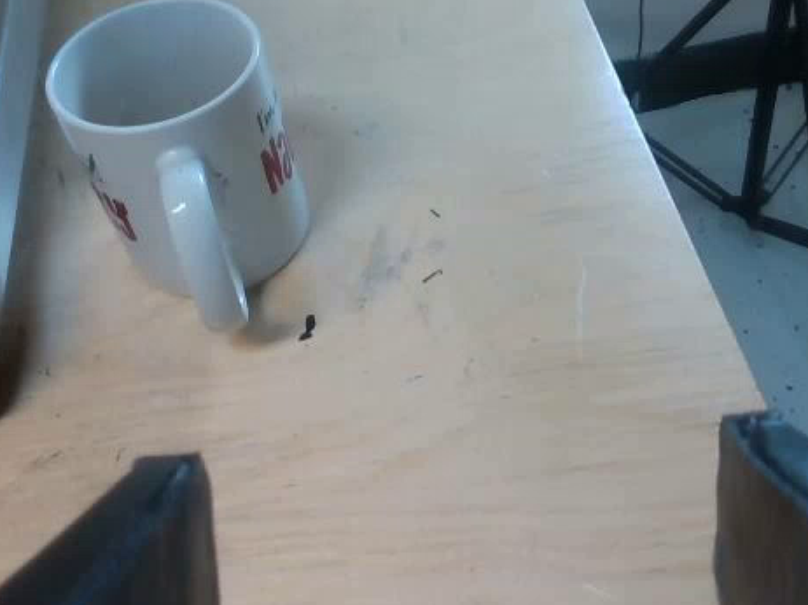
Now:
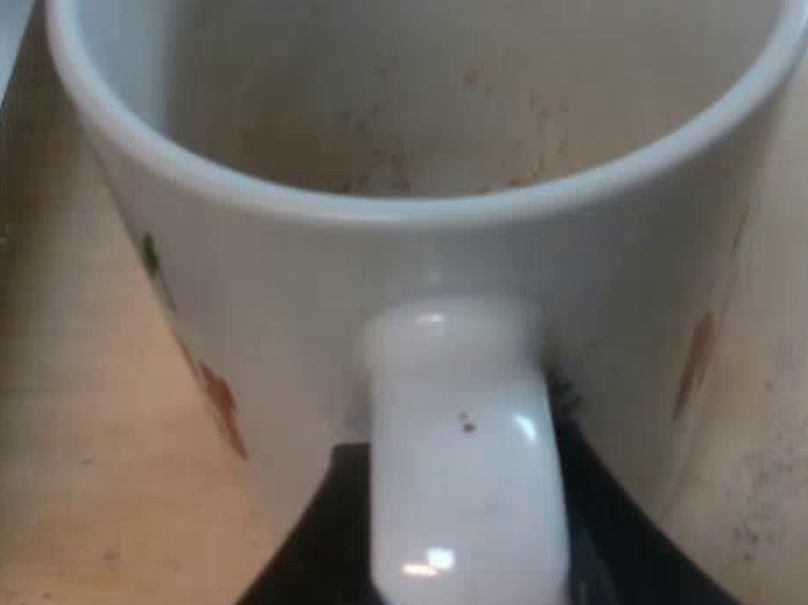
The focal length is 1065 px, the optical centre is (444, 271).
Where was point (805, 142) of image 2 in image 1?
[393, 147]
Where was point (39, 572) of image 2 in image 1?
[67, 366]
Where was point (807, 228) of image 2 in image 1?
[392, 182]
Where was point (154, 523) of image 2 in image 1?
[114, 341]
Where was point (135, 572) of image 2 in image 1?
[108, 359]
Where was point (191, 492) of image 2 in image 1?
[128, 328]
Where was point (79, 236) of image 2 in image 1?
[60, 242]
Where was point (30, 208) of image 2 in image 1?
[35, 235]
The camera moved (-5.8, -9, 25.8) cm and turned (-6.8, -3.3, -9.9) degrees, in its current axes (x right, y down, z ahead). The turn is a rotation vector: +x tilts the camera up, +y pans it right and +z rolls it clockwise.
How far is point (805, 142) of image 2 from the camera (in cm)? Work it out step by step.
Match in image 1: (393, 147)
Lens distortion: small
Corrected for the turn = (393, 147) rotated by (6.8, 3.3, 9.9) degrees = (487, 15)
Disparity in x = 487 - 805 = -318 px
Pixels from centre = 487 - 444 = 43 px
Depth = (focal length × move right - pixels from centre × move ahead) / disparity = (1065 × (-5.8) - 43 × 25.8) / (-318) = (-6177 - 1109.4) / (-318) = -7286.4 / (-318) = 22.9 cm
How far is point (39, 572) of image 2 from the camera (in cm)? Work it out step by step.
Match in image 1: (67, 366)
Lens distortion: small
Corrected for the turn = (67, 366) rotated by (6.8, 3.3, 9.9) degrees = (135, 180)
Disparity in y = 180 - 572 = -392 px
Pixels from centre = 180 - 271 = -91 px
Depth = (focal length × move down - pixels from centre × move ahead) / disparity = (1065 × (-9) - (-91) × 25.8) / (-392) = (-9585 - (-2347.8)) / (-392) = -7237.2 / (-392) = 18.5 cm
